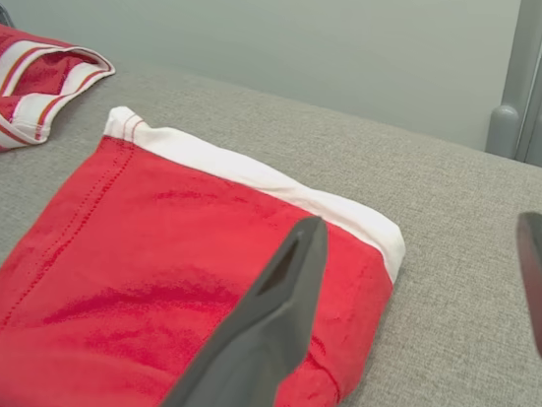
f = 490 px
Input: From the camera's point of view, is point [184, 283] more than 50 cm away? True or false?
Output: False
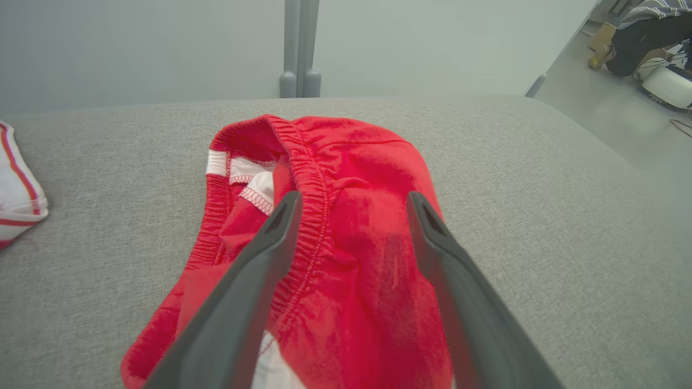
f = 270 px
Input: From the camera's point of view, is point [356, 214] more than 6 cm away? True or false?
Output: True
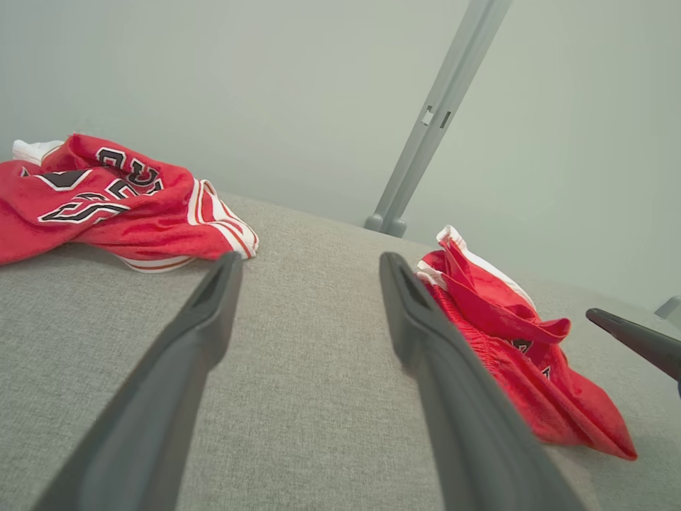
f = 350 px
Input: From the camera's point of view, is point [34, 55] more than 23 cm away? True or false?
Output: True
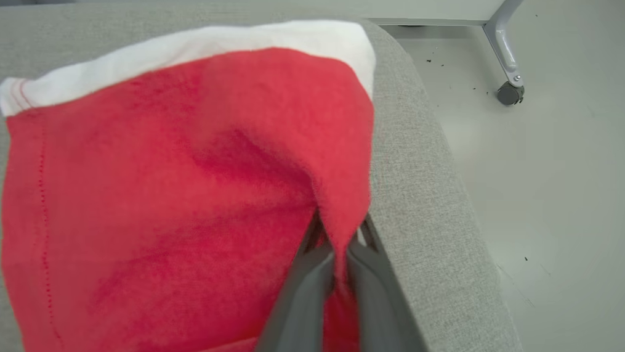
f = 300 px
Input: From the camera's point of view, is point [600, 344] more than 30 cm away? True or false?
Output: True
